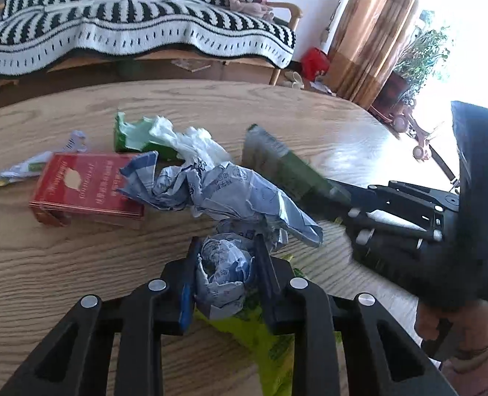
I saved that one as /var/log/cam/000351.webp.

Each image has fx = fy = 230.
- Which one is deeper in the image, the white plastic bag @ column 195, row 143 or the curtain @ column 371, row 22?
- the curtain
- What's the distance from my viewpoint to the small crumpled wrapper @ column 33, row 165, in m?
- 0.125 meters
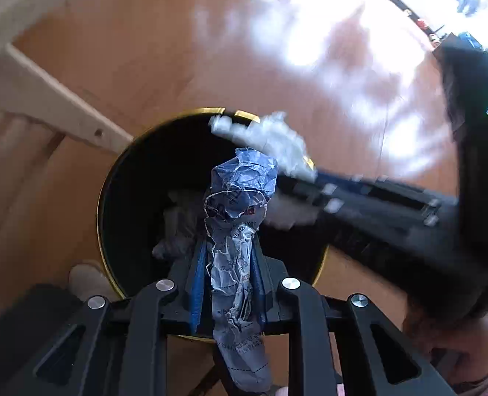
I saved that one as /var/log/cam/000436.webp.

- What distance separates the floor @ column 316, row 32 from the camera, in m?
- 0.713 meters
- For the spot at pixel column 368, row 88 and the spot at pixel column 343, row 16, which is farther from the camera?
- the spot at pixel column 343, row 16
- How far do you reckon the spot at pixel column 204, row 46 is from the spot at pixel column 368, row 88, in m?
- 0.604 meters
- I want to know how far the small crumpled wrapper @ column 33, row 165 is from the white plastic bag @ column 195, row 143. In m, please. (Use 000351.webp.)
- 0.144 meters
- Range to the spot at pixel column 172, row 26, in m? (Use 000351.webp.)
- 0.639 meters
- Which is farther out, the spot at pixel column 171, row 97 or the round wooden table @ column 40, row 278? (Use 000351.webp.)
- the spot at pixel column 171, row 97
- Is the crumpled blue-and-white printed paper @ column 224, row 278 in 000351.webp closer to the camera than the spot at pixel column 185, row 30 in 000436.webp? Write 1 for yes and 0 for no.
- 1
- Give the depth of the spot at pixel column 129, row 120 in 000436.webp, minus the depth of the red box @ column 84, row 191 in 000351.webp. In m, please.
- 0.340 meters
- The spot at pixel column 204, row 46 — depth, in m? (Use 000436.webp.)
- 0.568 meters
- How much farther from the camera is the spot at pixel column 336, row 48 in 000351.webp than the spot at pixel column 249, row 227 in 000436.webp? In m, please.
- 1.664 meters
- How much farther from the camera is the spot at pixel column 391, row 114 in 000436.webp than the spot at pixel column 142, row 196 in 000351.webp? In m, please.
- 0.566 meters
